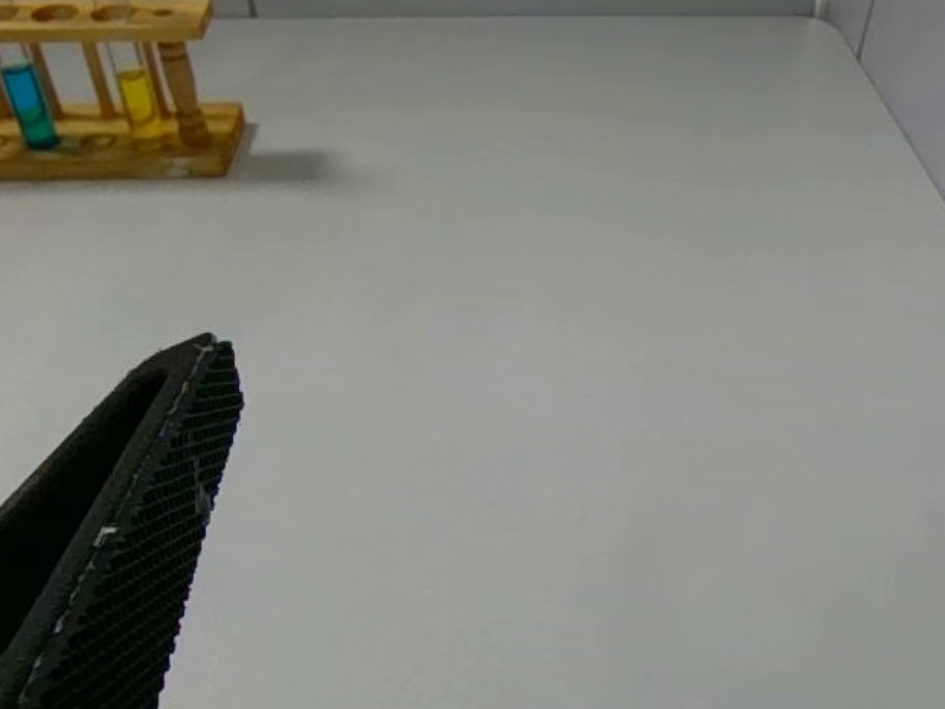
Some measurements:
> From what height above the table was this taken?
28.1 cm
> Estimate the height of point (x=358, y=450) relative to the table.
0.0 cm
